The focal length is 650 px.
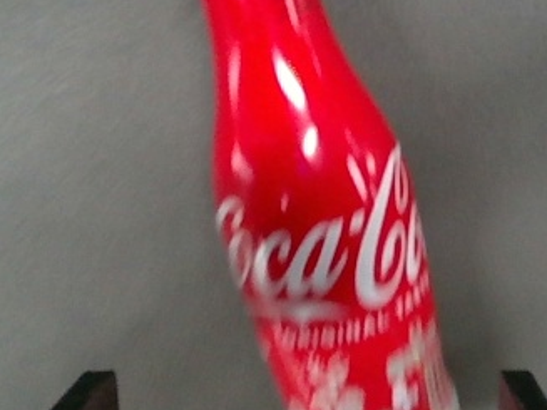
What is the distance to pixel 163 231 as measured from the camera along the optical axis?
19.9cm

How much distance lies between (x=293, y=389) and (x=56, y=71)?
0.108 m

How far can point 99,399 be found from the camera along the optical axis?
0.138m

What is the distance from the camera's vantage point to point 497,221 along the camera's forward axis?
0.628 feet

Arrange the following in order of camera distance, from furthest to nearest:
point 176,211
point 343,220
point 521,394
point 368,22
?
point 176,211 → point 368,22 → point 343,220 → point 521,394

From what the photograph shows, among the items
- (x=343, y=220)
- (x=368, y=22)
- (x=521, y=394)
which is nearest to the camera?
(x=521, y=394)

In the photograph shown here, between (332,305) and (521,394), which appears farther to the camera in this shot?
(332,305)

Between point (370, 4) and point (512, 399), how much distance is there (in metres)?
0.106

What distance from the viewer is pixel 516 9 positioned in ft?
0.553

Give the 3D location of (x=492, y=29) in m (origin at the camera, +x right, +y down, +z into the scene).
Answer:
(0.061, -0.049, 0.171)

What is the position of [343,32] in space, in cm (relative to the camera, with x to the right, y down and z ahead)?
(2.0, -4.8, 17.5)

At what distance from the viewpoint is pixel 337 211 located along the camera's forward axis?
145mm

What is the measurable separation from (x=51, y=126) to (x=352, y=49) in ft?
0.290

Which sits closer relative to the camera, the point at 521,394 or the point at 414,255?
the point at 521,394

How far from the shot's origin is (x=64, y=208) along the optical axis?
0.199 meters

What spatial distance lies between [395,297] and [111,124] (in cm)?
9.4

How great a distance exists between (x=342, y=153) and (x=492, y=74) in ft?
0.203

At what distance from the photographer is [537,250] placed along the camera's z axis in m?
0.194

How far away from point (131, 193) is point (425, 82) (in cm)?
9.2

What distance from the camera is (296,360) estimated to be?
162 millimetres

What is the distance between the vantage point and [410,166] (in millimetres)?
187

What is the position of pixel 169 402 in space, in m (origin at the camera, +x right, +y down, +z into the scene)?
(-0.033, 0.065, 0.221)

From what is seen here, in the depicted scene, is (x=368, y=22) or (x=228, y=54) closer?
(x=228, y=54)
